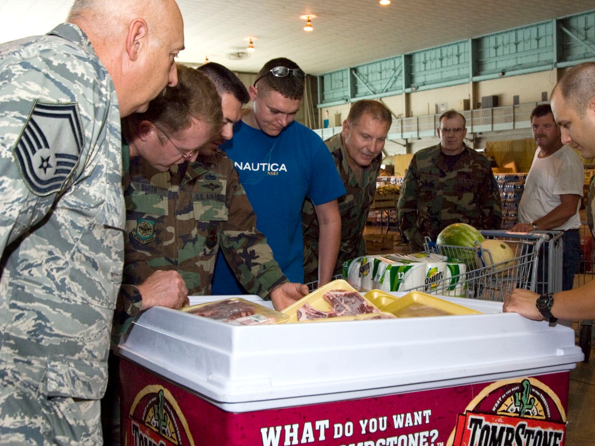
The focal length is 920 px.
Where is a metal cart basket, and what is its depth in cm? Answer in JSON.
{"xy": [506, 274], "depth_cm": 373.1}
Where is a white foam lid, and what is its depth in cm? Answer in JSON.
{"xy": [343, 354], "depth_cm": 240.2}
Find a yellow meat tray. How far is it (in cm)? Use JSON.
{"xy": [322, 302], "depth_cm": 277.2}
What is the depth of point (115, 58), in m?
2.187
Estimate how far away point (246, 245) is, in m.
3.367
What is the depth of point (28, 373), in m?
2.115
